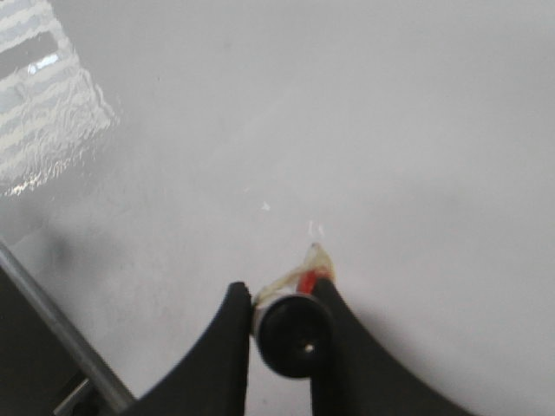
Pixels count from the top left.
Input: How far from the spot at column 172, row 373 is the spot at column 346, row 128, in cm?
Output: It comes to 17.7 centimeters.
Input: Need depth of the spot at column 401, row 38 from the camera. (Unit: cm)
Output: Roughly 21.2 centimeters from the viewpoint.
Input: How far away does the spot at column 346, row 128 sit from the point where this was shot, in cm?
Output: 22.7 centimeters.
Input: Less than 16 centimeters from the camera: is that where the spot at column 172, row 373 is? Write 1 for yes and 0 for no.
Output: 1
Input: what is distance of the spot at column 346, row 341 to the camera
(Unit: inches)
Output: The depth is 3.2 inches.
